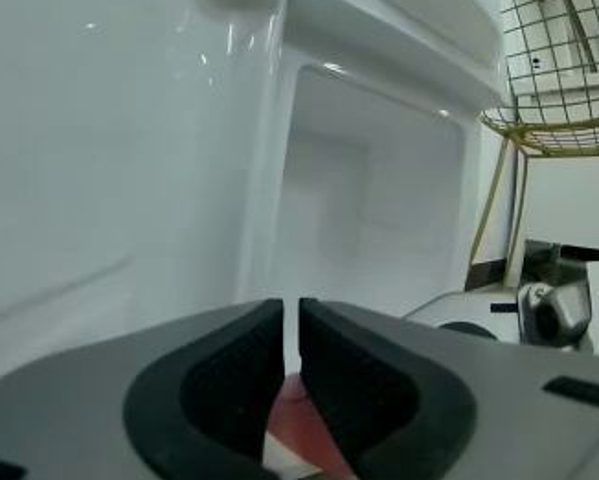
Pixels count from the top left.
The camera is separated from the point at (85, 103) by 2.5 in.
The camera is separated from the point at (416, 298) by 14.8 in.
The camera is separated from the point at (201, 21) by 4.0 in.
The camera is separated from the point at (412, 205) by 14.6 in.
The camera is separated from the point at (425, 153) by 13.6 in.
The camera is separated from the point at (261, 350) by 3.9 in.
